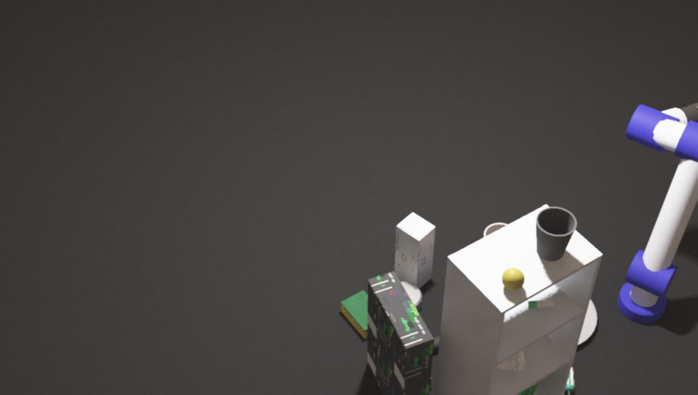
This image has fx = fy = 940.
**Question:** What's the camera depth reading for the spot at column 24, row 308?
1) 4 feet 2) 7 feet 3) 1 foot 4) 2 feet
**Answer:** 2)

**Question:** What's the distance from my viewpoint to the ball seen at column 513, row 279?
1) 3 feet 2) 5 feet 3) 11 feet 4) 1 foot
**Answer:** 2)

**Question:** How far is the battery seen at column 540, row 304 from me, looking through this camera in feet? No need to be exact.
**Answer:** 6 feet.

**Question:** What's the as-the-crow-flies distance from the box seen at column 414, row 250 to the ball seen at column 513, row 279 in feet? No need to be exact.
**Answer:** 2 feet.

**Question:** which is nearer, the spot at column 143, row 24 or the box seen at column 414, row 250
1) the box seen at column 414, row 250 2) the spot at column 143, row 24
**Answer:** 1)

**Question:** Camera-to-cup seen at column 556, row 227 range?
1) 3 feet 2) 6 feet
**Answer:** 2)

